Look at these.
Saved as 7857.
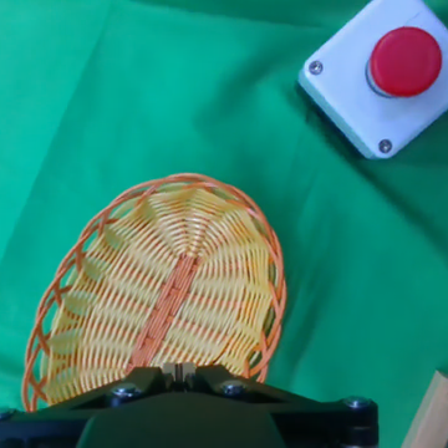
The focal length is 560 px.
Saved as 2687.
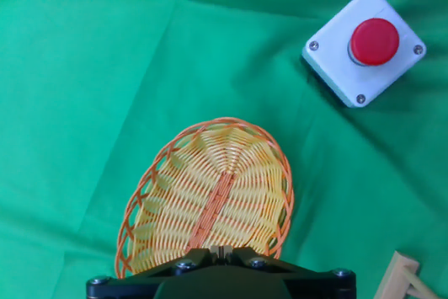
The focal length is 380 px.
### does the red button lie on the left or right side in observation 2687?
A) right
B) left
A

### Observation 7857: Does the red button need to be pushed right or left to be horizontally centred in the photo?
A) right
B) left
B

